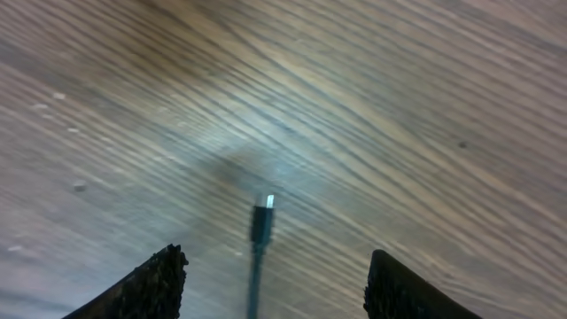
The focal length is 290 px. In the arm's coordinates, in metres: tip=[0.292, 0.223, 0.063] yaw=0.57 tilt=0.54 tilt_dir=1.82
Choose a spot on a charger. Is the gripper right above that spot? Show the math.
Charger: pixel (258, 235)
Going straight down, the gripper lands at: (257, 228)
Gap right in the image: about 0.000 m
Gap up in the image: about -0.004 m
Image right, in the arm's axes = (cos(yaw), sin(yaw)) = (cos(0.57), sin(0.57)) = (0.842, 0.540)
Image up, in the arm's axes = (-sin(yaw), cos(yaw)) = (-0.540, 0.842)
Move = gap right * image right + gap up * image up = 0.000 * (0.842, 0.540) + (-0.004) * (-0.540, 0.842) = (0.002, -0.003) m
Target = tip + move = (0.292, 0.223) + (0.002, -0.003) = (0.294, 0.220) m
Length of the move = sqrt(0.002^2 + (-0.003)^2) = 0.004 m
Lined up (within 0.02 m)? 0.004 < 0.02, so yes
